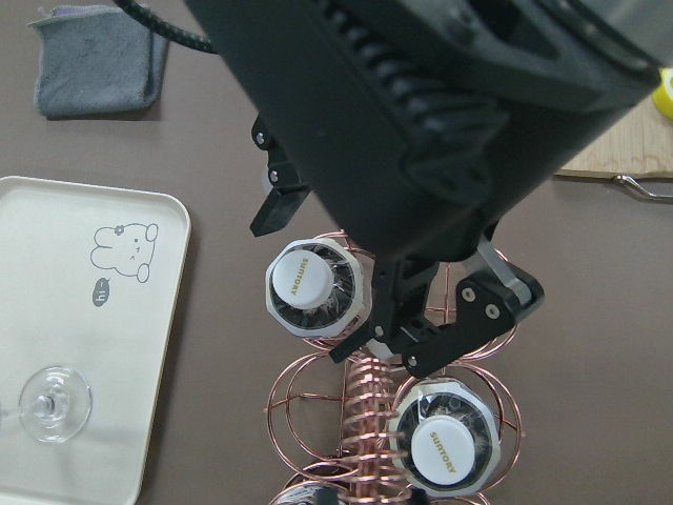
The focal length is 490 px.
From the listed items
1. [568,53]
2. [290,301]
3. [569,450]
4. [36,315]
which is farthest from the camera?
[36,315]

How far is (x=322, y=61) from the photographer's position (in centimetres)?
8.5

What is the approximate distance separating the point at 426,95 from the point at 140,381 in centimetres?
45.2

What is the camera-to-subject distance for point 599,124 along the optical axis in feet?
0.32

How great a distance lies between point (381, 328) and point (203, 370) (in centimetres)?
29.4

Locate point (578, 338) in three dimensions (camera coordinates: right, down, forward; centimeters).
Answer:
(22.6, 7.7, 45.6)

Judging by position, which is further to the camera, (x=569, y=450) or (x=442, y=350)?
(x=569, y=450)

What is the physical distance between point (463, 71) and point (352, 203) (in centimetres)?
3.0

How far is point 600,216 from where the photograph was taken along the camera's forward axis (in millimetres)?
477

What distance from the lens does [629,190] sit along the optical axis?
48.1cm

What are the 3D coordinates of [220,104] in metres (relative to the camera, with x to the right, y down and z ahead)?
(-0.122, -0.158, 0.512)

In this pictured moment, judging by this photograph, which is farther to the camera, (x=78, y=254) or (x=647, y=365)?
(x=78, y=254)

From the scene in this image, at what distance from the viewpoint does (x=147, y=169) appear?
501 millimetres

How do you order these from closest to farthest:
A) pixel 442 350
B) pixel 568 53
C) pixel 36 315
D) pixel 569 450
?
1. pixel 568 53
2. pixel 442 350
3. pixel 569 450
4. pixel 36 315

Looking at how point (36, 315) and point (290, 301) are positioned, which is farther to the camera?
point (36, 315)

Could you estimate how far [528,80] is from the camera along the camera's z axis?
0.08 metres

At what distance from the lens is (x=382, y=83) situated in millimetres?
81

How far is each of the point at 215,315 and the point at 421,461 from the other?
0.27m

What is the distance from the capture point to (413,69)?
0.08m

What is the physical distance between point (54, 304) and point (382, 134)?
48.9cm

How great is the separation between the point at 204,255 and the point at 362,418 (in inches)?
8.57

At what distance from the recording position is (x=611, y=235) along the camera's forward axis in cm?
47.3

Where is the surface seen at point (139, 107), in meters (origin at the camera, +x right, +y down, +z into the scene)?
(-0.203, -0.151, 0.501)
